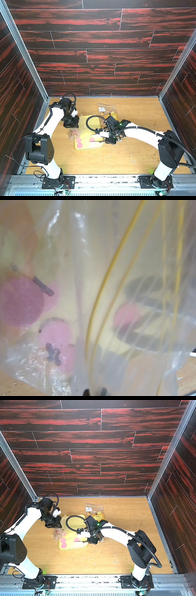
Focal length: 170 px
How far is pixel (x=53, y=343) from me, looking through this camera? No need to be exact. Use a full sentence.
From the viewpoint of this photo, pixel (x=53, y=343) is 21 cm away.

How far is pixel (x=14, y=383) from me, looking through this camera? No need to be exact. Use a full sentence.
From the viewpoint of this photo, pixel (x=14, y=383) is 23 cm away.

How far is pixel (x=32, y=395) from me, looking through this camera? No need to be exact. Use a full sentence.
From the viewpoint of this photo, pixel (x=32, y=395) is 24 cm away.

How far is pixel (x=39, y=394) from me, looking through this camera? No need to be exact. Use a full sentence.
From the viewpoint of this photo, pixel (x=39, y=394) is 25 cm away.

How far is pixel (x=184, y=385) from me, looking through this camera? No need to be exact. Use a full sentence.
From the viewpoint of this photo, pixel (x=184, y=385) is 40 cm away.

How far is pixel (x=22, y=394) from me, looking through this camera? No need to be exact. Use a full sentence.
From the viewpoint of this photo, pixel (x=22, y=394) is 24 cm away.

